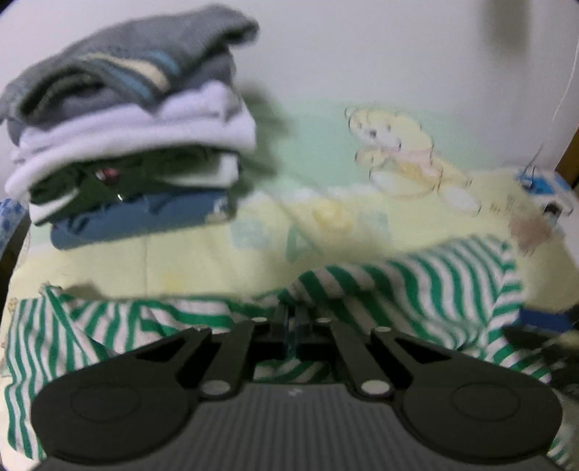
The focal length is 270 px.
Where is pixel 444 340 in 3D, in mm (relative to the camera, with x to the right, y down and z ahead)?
(110, 75, 159)

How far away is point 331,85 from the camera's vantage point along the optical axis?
16.52 inches

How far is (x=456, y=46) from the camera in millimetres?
368

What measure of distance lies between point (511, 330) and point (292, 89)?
17.72 inches

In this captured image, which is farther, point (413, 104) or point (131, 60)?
point (413, 104)

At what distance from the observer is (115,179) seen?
17.6 cm

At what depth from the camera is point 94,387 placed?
1.93 inches

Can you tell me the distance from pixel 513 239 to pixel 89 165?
45.4cm

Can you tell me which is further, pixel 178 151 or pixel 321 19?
pixel 321 19

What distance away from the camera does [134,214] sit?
208mm

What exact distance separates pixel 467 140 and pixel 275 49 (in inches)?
14.99

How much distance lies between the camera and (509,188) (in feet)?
1.07

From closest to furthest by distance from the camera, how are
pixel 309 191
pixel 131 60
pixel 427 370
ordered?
pixel 427 370
pixel 131 60
pixel 309 191

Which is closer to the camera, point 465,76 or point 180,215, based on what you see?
point 180,215

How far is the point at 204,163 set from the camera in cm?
20.1

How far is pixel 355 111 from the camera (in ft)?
1.37

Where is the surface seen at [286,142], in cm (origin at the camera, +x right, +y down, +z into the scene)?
(-0.5, -12.3, 34.4)

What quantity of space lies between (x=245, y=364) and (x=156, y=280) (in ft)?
0.56

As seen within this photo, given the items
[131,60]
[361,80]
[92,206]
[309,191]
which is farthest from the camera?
[361,80]

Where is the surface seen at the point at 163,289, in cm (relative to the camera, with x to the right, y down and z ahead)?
(-10.4, 4.4, 20.3)

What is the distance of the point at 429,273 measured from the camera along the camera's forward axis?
189 mm

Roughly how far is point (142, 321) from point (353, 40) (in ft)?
1.57

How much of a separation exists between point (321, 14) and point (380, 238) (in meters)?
0.35
